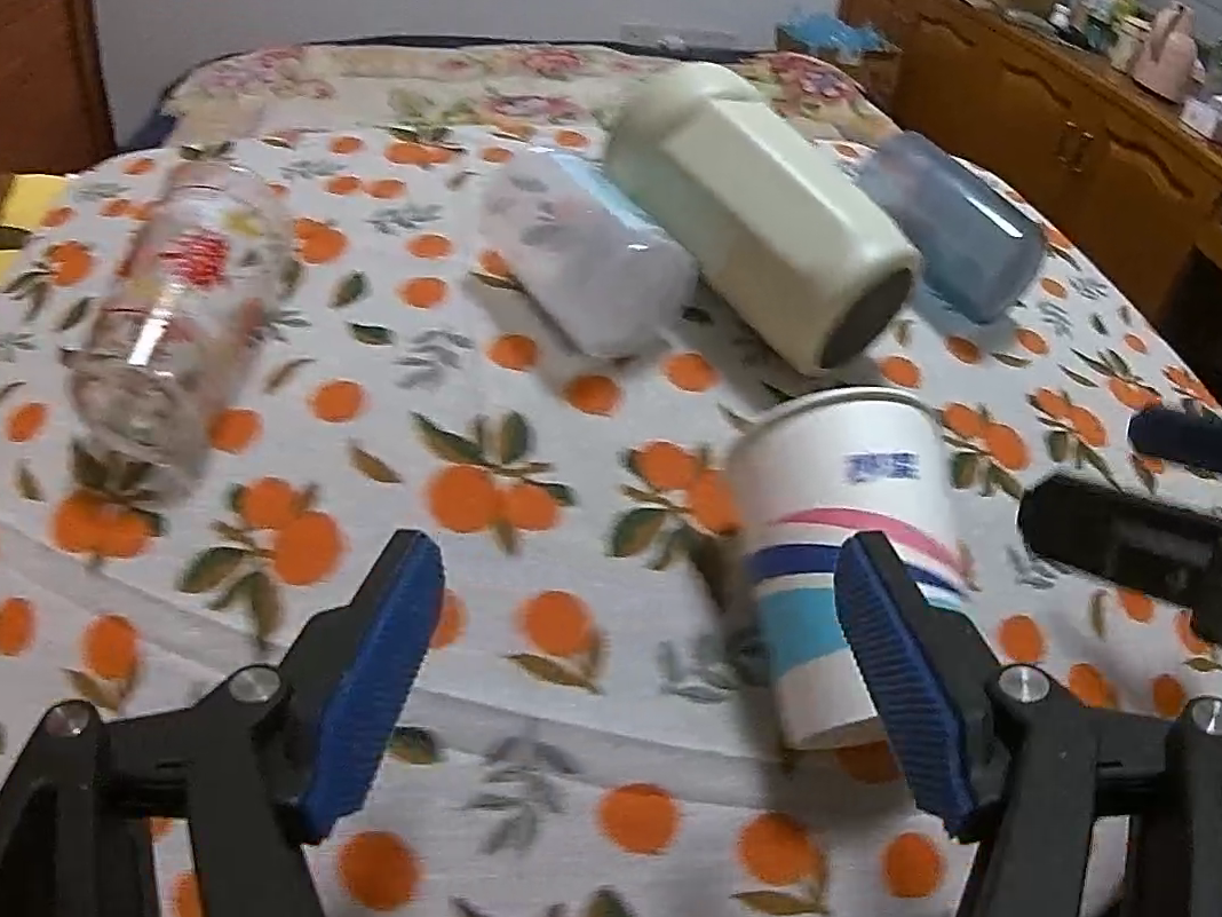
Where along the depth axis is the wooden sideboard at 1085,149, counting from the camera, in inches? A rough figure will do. 52 in
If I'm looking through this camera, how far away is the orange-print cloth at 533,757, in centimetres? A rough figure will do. 16 cm
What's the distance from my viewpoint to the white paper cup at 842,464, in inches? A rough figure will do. 7 in
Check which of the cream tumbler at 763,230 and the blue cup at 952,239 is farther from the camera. The blue cup
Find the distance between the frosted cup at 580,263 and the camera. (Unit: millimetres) 254 mm
